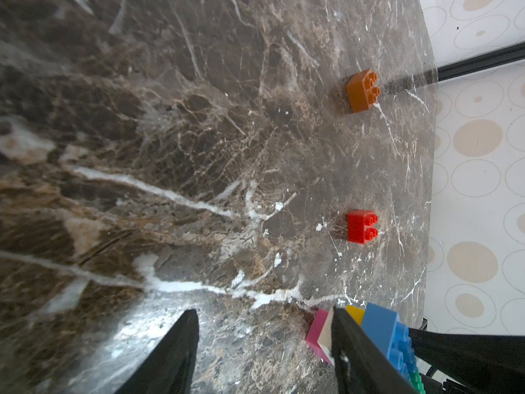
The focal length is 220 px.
Gripper vs the small orange studded plastic brick at pixel (362,91) in the camera picture: move up or move down to point straight at it?
a) down b) up
Answer: b
Ignoring left-right and up-down, how far ahead of the fingers along the tool axis is the small orange studded plastic brick at pixel (362,91)?
a) 20 centimetres b) 10 centimetres
Answer: a
Give the horizontal offset in the image from the fingertips to the small orange studded plastic brick at pixel (362,91).
a) left by 11 centimetres b) right by 11 centimetres
Answer: b
